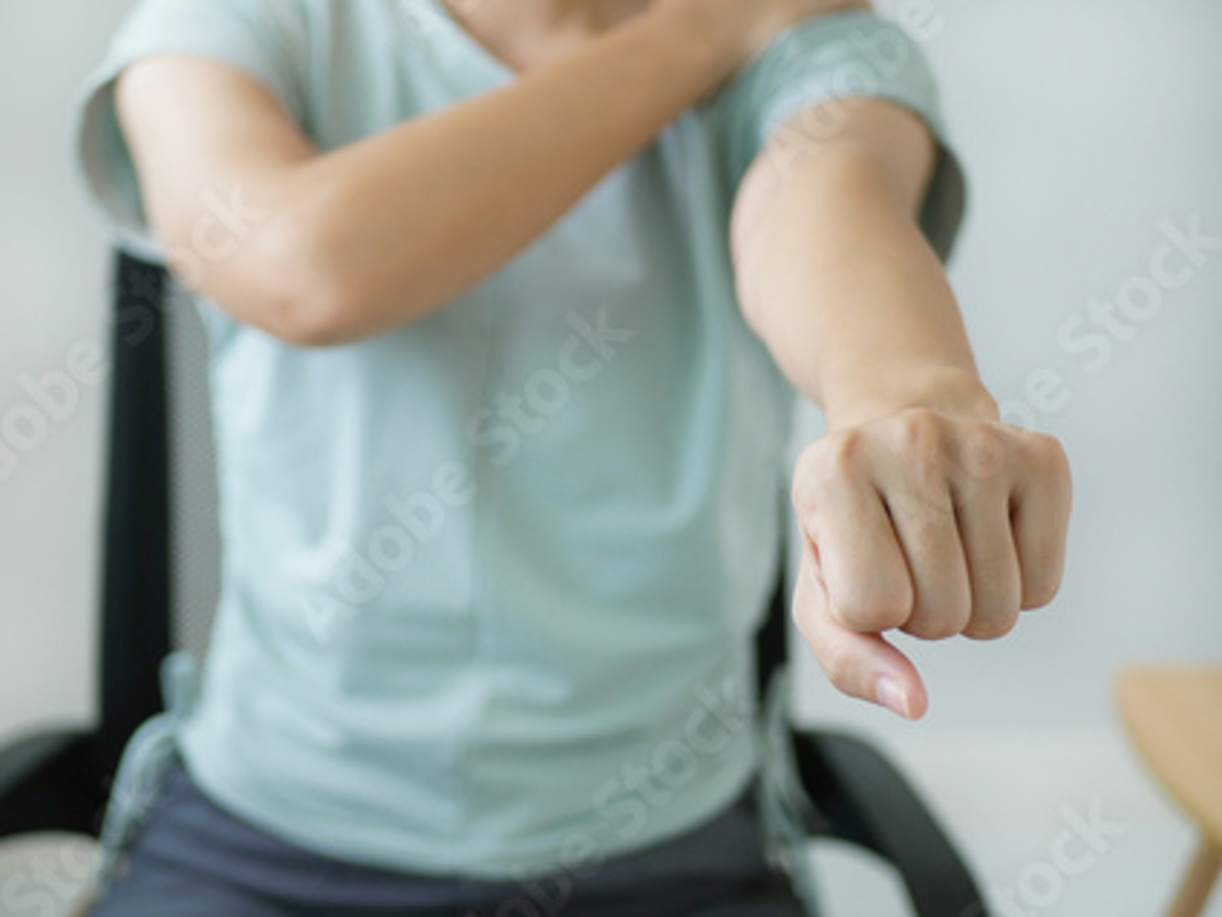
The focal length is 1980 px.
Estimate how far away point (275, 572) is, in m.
1.15
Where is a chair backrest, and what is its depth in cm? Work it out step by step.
Position in the image: (185, 506)
Endpoints: (110, 448), (762, 684)
Apparent span = √((762 − 110)² + (684 − 448)²) = 693 px
Physical span ≈ 44.0 cm
Distance = focal length × physical span / apparent span = 1980 × 44.0 / 693 = 125.7 cm
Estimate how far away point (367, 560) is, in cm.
110.3
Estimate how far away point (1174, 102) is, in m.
1.71
